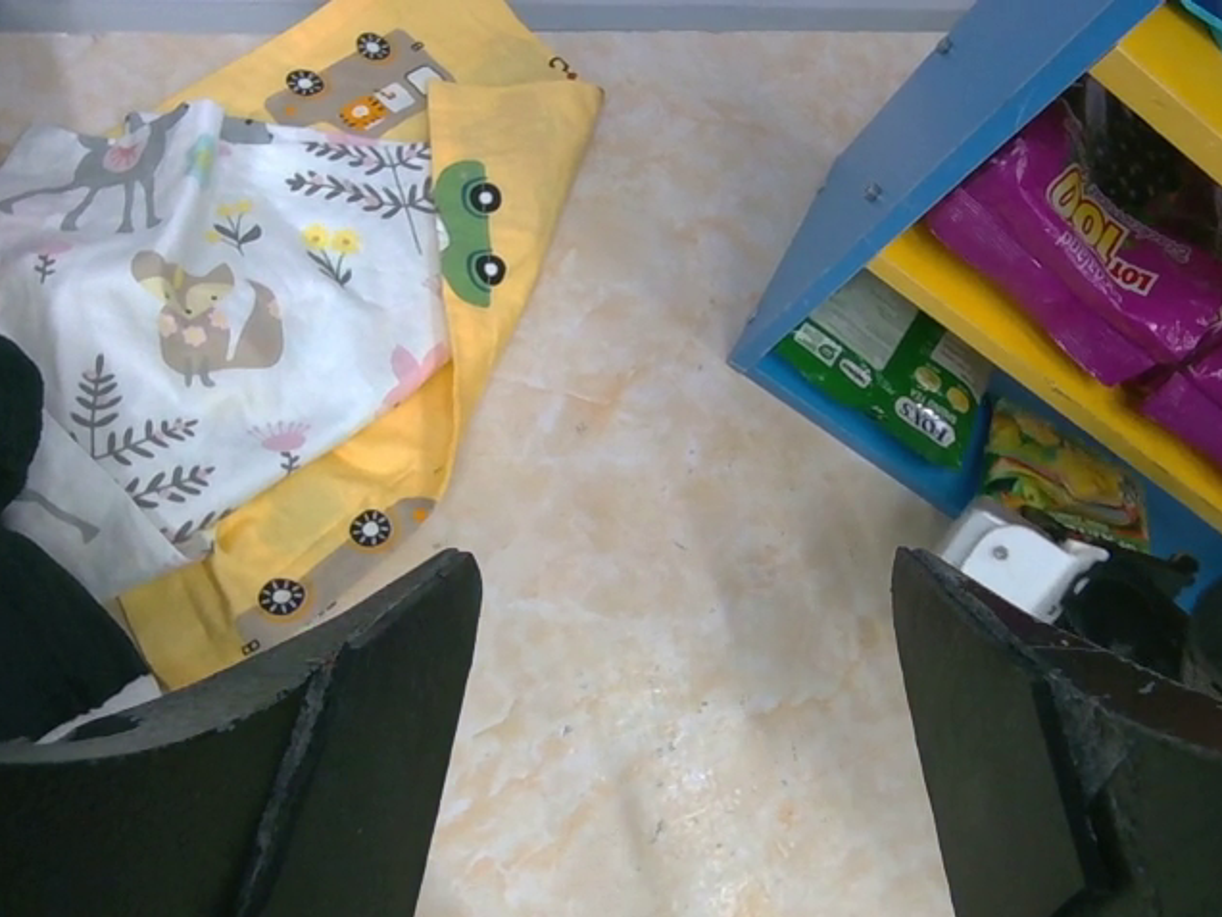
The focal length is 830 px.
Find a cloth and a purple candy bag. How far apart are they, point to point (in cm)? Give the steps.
Cloth: at (204, 250), depth ≈ 38.4 cm
Purple candy bag: at (967, 229), depth ≈ 36.6 cm
Gap across the image ≈ 34.9 cm
Depth gap = 38.4 − 36.6 = 1.8 cm
Distance = √(gap across the image² + depth gap²) = √(34.9² + 1.8²) = 34.9 cm
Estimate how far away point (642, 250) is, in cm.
51.1
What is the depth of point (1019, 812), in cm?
9.2
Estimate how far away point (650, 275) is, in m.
0.507
